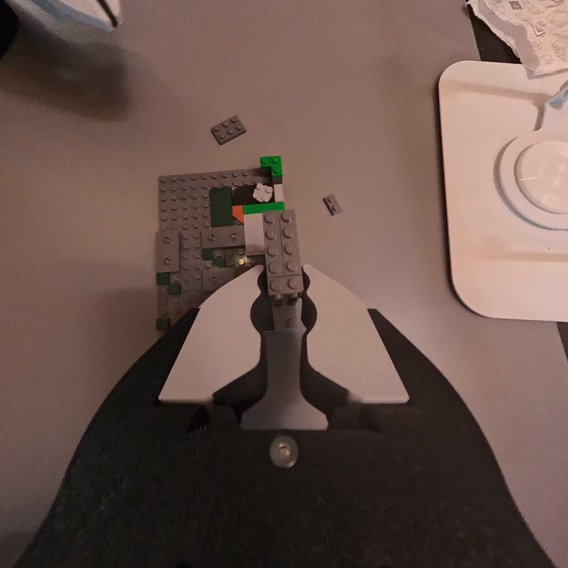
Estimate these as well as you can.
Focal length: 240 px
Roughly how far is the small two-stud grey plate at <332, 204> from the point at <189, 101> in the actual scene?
In the real scene, the small two-stud grey plate at <332, 204> and the point at <189, 101> are separated by 152 millimeters, point to point.
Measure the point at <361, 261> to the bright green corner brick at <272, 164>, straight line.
In the real scene, the point at <361, 261> and the bright green corner brick at <272, 164> are separated by 100 millimeters, point to point.
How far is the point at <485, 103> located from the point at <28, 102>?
The actual distance between the point at <485, 103> and the point at <28, 102> is close to 387 millimeters.
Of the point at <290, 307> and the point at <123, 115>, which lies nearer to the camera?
Looking at the point at <290, 307> and the point at <123, 115>, what sits nearer the lens is the point at <290, 307>.
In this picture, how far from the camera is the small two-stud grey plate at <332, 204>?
From the lens, the small two-stud grey plate at <332, 204> is about 188 millimeters away.
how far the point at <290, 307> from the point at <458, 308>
From the point at <290, 307> to the point at <458, 308> it is 130 millimeters.
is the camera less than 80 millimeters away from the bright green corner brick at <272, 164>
no
